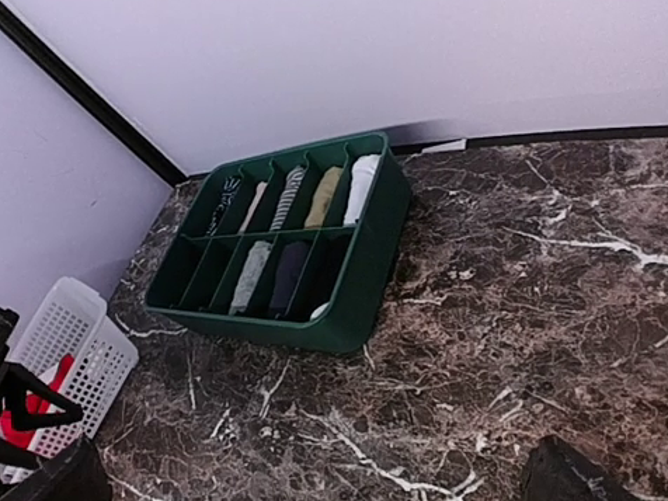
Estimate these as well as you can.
Relative to the camera, the spot at pixel (169, 35) sits at a depth of 610 mm.
The spot at pixel (491, 125) and the spot at pixel (498, 233) sit about 157 mm from each other.
The spot at pixel (498, 233) has a depth from the camera of 457 mm.
The camera is separated from the spot at pixel (548, 39) by 410 mm.
Of the spot at pixel (195, 383) and the spot at pixel (612, 350), the camera is farther from the spot at pixel (195, 383).
The distance from the camera to the spot at pixel (524, 77) is 462 mm.
The distance separating the spot at pixel (548, 39) and the spot at pixel (524, 77) is roughly 58 mm.
